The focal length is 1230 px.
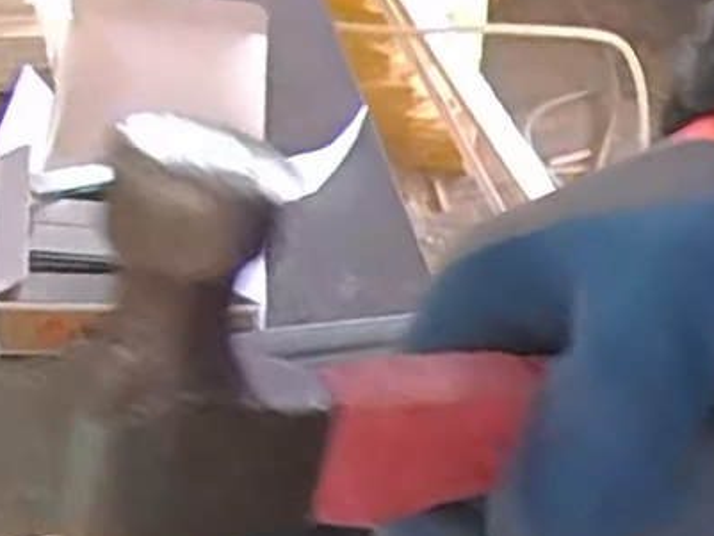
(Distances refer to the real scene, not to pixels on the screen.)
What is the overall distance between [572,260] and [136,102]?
20.11 inches

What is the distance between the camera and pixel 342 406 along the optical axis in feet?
0.75

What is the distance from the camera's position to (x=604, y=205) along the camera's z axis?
0.869 feet

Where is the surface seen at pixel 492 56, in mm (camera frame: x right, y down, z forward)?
(226, -354, 2027)

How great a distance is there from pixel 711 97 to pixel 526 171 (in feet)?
5.52

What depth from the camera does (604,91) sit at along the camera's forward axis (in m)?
2.14

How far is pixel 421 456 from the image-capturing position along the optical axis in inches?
9.38

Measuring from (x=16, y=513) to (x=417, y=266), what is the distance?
0.24 meters

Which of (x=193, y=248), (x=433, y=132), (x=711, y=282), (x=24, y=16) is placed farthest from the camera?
(x=433, y=132)

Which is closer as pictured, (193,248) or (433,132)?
(193,248)

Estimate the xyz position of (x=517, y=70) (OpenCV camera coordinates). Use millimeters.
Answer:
(271, -334, 2052)

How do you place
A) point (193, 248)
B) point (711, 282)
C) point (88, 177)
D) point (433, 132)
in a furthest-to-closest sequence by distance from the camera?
1. point (433, 132)
2. point (88, 177)
3. point (711, 282)
4. point (193, 248)

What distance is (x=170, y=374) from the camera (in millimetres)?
203

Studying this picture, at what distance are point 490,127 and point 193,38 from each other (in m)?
1.21

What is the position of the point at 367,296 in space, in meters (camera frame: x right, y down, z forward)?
(0.006, 0.015, 0.638)

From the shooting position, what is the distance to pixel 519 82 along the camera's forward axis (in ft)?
6.73

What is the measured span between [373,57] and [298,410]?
1590 millimetres

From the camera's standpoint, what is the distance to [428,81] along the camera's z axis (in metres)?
1.84

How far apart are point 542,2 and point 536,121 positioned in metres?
0.37

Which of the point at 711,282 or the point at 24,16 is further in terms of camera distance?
the point at 24,16

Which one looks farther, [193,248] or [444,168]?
[444,168]

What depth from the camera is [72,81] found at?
2.298ft

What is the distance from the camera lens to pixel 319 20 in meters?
0.82
